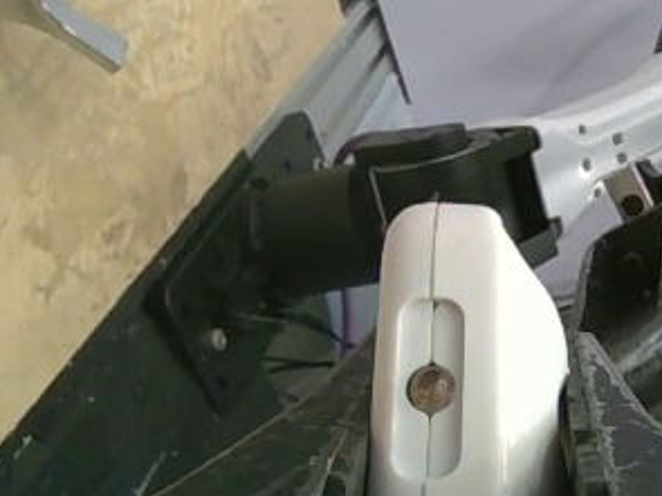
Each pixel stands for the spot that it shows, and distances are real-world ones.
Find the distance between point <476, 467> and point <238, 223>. Approx. 15.6 in
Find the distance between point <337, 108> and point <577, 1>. Approx. 8.2 in
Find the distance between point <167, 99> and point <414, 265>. Approx. 14.7 in
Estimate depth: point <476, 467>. Approx. 3.8 in
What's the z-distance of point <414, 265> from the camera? Approx. 4.2 in
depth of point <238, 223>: Approx. 19.3 in
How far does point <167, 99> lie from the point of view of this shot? Approx. 18.3 in
